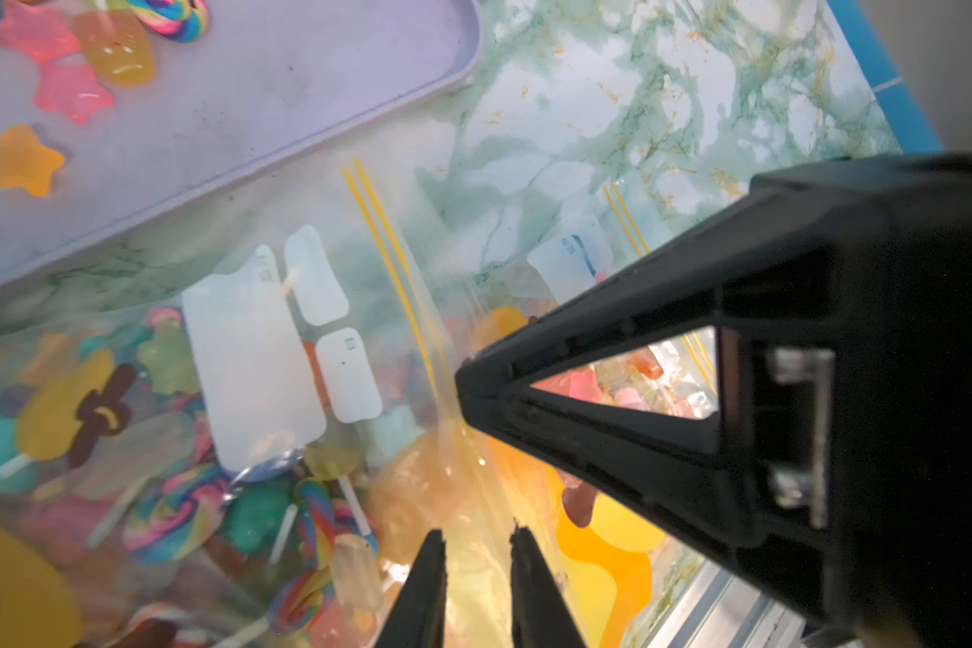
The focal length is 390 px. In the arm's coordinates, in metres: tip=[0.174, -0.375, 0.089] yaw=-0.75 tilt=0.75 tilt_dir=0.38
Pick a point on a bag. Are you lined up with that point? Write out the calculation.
Bag: pixel (256, 363)
Going straight down, the gripper lands at: (471, 550)
Gap right in the picture: about -0.056 m
Gap up in the picture: about 0.045 m
Picture right, in the arm's axes = (cos(yaw), sin(yaw)) = (cos(-0.75), sin(-0.75)) = (0.732, -0.682)
Picture up, in the arm's axes = (-sin(yaw), cos(yaw)) = (0.682, 0.732)
Move = gap right * picture right + gap up * picture up = -0.056 * (0.732, -0.682) + 0.045 * (0.682, 0.732) = (-0.010, 0.071) m
Goal = tip + move = (0.174, -0.375) + (-0.010, 0.071) = (0.164, -0.304) m
Distance to move = sqrt((-0.010)^2 + 0.071^2) = 0.072 m
Lined up (within 0.02 m)? 0.072 >= 0.02, so no
